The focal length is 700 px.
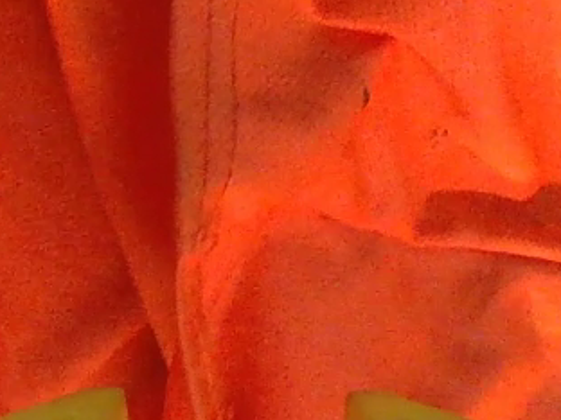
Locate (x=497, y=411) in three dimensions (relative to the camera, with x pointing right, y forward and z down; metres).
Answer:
(0.060, 0.204, 0.057)

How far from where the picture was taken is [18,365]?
14.7cm

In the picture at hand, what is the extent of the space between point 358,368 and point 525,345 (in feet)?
0.187

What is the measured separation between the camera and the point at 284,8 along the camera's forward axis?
0.475 feet

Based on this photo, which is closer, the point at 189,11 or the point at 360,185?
the point at 189,11

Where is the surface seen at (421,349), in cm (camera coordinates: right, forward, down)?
(3.7, 19.3, 3.7)

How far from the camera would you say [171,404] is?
0.531 feet

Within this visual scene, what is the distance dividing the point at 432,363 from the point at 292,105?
0.088 metres

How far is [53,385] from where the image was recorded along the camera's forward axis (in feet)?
0.501

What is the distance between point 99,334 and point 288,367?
0.046m

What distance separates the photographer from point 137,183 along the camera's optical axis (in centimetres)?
14.4

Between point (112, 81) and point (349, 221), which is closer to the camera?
point (112, 81)

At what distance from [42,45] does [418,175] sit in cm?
10.4

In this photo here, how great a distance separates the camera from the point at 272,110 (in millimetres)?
144

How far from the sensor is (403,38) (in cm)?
15.6

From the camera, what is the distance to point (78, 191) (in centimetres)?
14.6

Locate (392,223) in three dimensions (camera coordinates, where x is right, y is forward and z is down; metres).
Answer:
(0.029, 0.187, 0.003)

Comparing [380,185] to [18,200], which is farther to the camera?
[380,185]

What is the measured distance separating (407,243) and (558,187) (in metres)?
0.061

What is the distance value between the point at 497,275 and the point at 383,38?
0.272ft

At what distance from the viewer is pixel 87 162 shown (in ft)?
0.477
